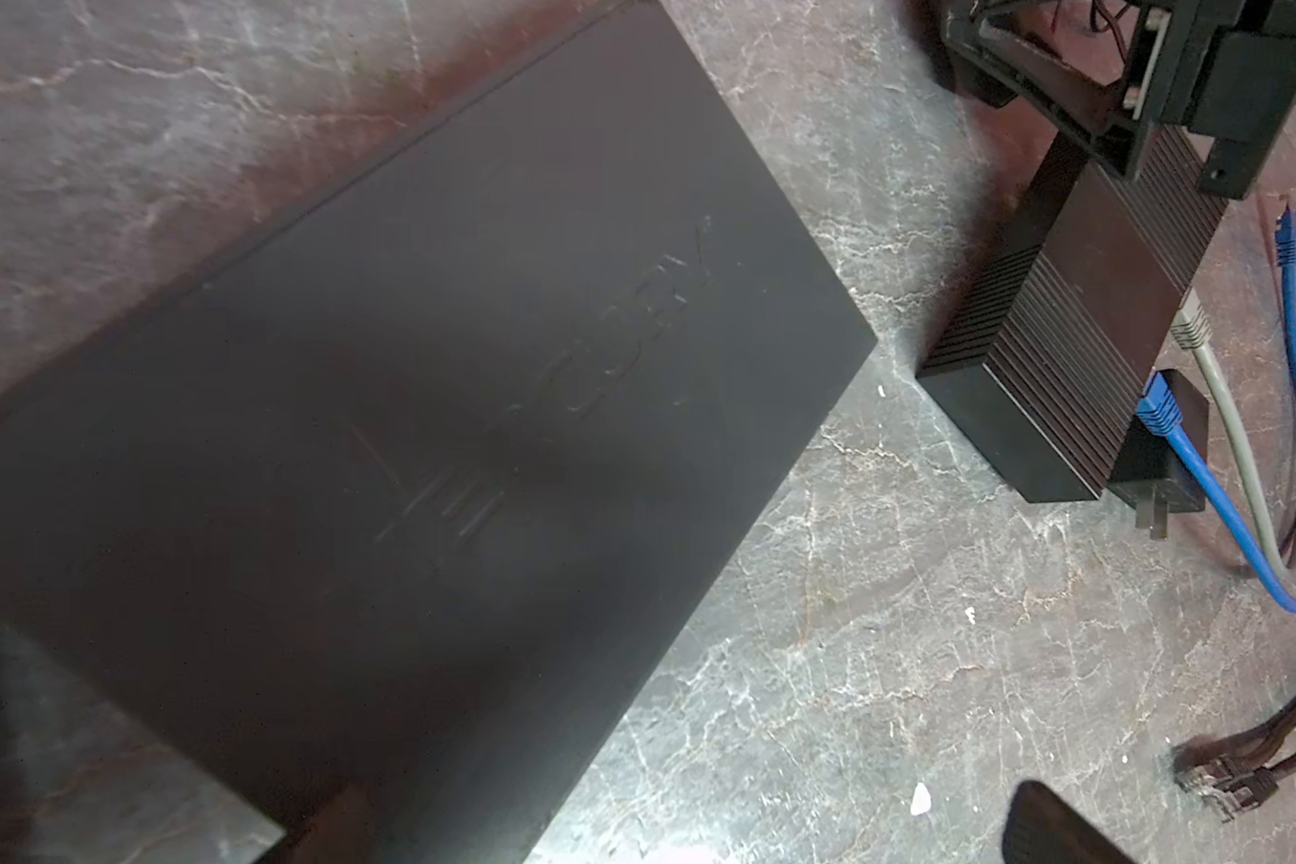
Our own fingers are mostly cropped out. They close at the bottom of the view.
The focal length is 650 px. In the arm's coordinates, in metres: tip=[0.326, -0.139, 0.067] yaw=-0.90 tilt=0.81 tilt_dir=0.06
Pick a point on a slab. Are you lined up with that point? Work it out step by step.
Slab: pixel (372, 441)
Where the gripper would land if it went straight down: (588, 768)
Offset right in the picture: about -0.041 m
Offset up in the picture: about 0.055 m
Picture right, in the arm's axes = (cos(yaw), sin(yaw)) = (cos(-0.90), sin(-0.90)) = (0.622, -0.783)
Picture up, in the arm's axes = (-sin(yaw), cos(yaw)) = (0.783, 0.622)
Move = offset right * picture right + offset up * picture up = -0.041 * (0.622, -0.783) + 0.055 * (0.783, 0.622) = (0.018, 0.066) m
Goal = tip + move = (0.326, -0.139) + (0.018, 0.066) = (0.344, -0.073) m
Length of the move = sqrt(0.018^2 + 0.066^2) = 0.068 m
Lined up (within 0.02 m)? 0.068 >= 0.02, so no
